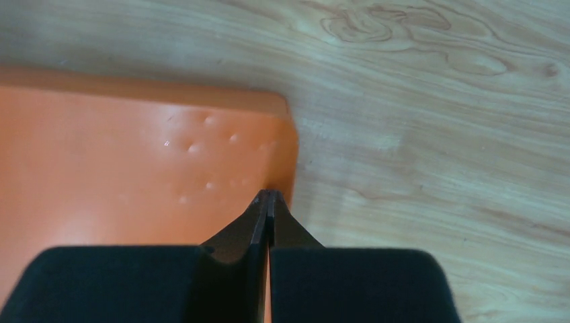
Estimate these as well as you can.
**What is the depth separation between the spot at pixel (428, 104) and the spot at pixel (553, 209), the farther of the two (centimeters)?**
3.5 cm.

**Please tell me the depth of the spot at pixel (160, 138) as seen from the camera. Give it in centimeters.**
13.6 cm.

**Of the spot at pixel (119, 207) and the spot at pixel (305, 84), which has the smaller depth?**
The spot at pixel (119, 207).

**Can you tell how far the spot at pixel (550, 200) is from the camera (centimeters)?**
23.3 cm.

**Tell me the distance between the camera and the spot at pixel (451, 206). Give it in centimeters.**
23.2 cm.

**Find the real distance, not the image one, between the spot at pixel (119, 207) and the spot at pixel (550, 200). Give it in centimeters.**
31.4 cm.

